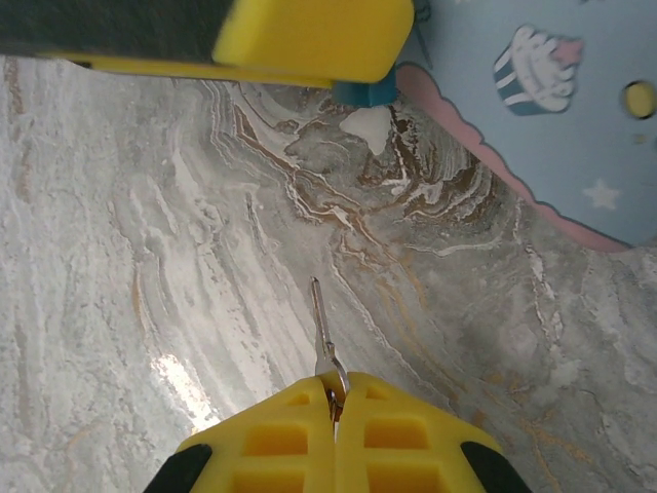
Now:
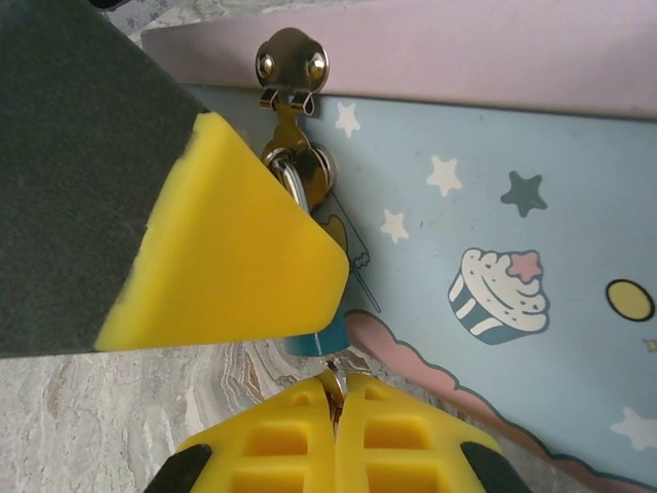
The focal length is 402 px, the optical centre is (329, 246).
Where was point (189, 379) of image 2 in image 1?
[173, 142]
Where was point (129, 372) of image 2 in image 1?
[102, 147]
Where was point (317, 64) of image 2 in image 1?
out of view
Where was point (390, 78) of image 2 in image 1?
out of view
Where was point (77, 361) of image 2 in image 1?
[38, 146]
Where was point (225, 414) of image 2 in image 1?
[220, 168]
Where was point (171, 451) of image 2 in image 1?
[166, 212]
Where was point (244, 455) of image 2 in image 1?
on the gripper
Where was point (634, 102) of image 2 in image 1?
out of view
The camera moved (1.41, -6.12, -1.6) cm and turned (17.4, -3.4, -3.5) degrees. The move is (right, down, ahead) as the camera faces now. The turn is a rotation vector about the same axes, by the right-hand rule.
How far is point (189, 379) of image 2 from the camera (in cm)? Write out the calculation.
Match in image 1: (173, 142)
Lens distortion: small
Corrected for the turn = (173, 142) rotated by (-17.4, 3.4, 3.5) degrees = (207, 259)
Disparity in y = 259 - 379 = -120 px
Pixels from centre = 259 - 246 = 13 px
Depth = (focal length * move down - pixels from centre * move ahead) / disparity = (402 * (-6.12) - 13 * (-1.6)) / (-120) = (-2460.24 - (-20.8)) / (-120) = -2439.44 / (-120) = 20.3 cm
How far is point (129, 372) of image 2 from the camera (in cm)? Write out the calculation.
Match in image 1: (102, 147)
Lens distortion: small
Corrected for the turn = (102, 147) rotated by (-17.4, 3.4, 3.5) degrees = (141, 260)
Disparity in y = 260 - 372 = -112 px
Pixels from centre = 260 - 246 = 14 px
Depth = (focal length * move down - pixels from centre * move ahead) / disparity = (402 * (-6.12) - 14 * (-1.6)) / (-112) = (-2460.24 - (-22.4)) / (-112) = -2437.84 / (-112) = 21.8 cm
